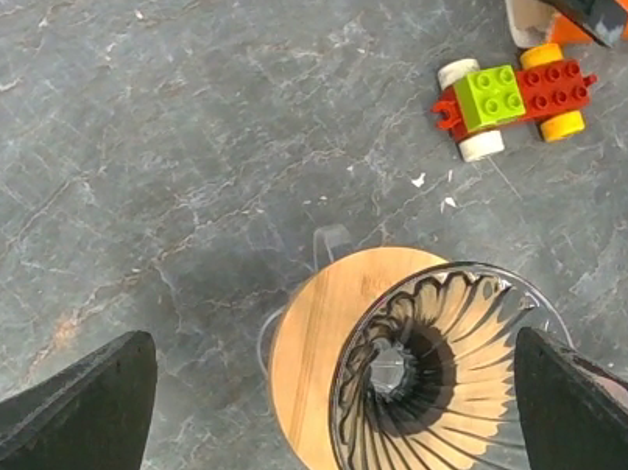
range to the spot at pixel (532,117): 43 cm
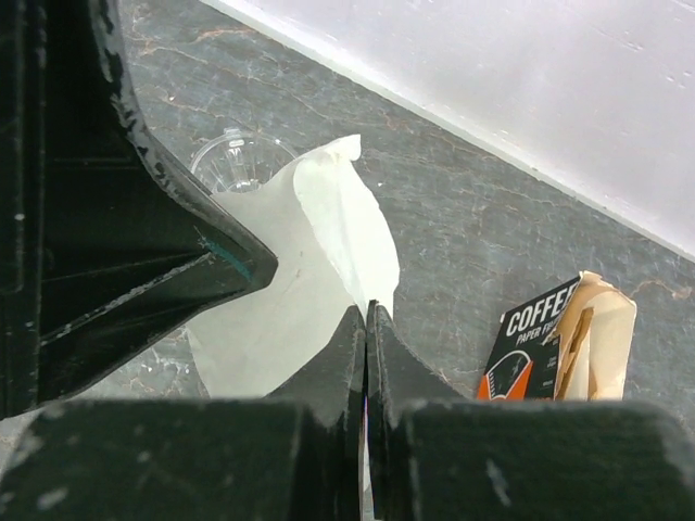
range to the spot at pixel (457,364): 47 cm
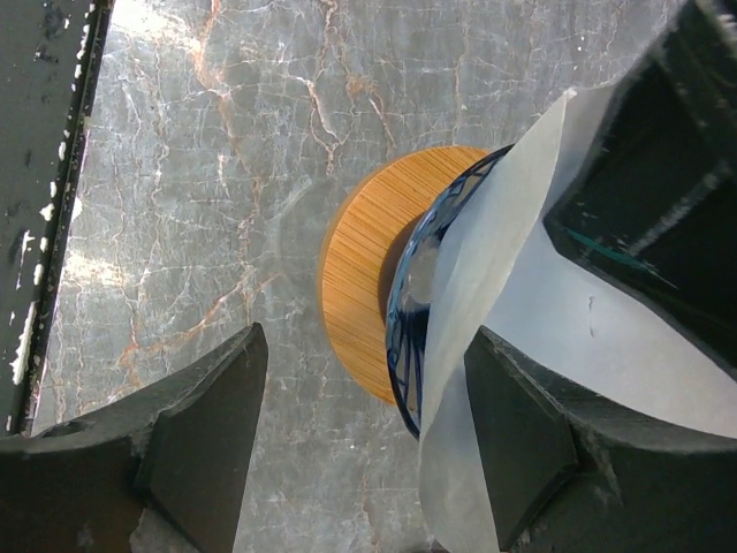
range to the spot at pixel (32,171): 26 cm
